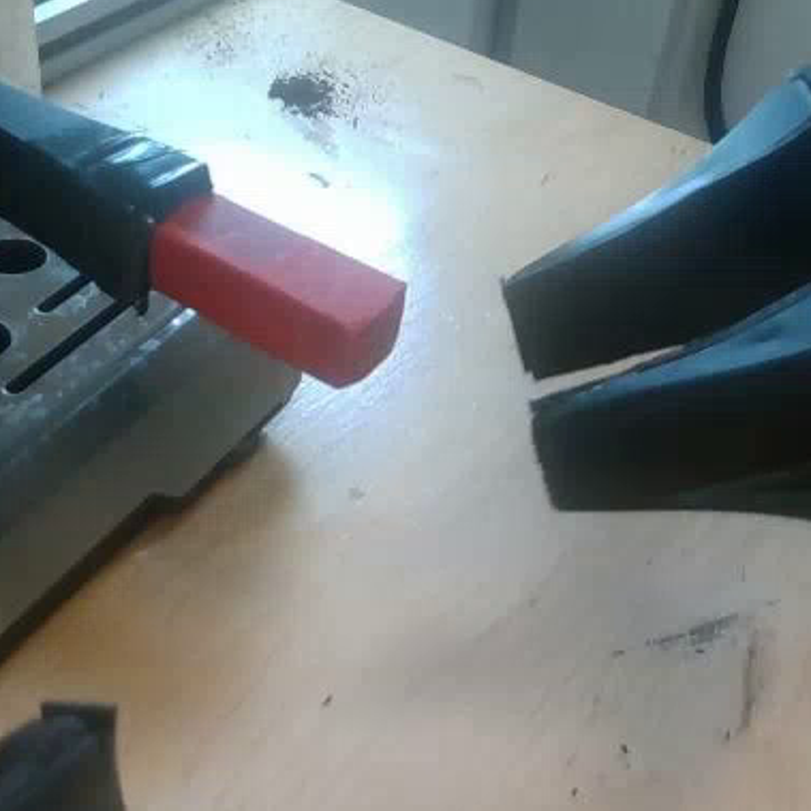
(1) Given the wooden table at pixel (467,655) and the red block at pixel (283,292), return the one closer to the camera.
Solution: red block
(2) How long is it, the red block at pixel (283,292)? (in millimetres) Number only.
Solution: 51
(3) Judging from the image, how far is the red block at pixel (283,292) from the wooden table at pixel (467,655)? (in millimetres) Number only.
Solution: 166
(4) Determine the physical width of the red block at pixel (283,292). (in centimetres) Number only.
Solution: 2.4
